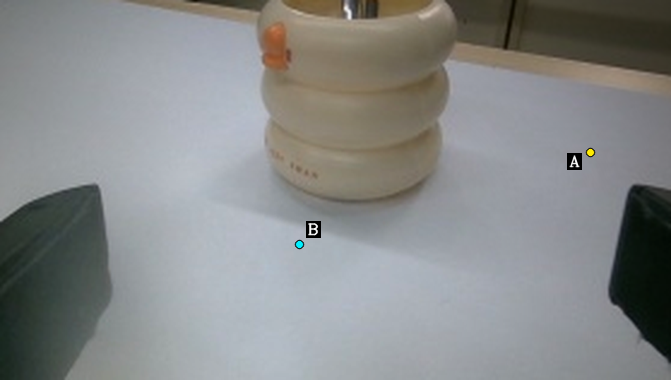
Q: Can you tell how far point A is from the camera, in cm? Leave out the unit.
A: 32.9
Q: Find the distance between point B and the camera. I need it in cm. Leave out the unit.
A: 25.8
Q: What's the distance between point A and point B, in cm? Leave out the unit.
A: 19.6
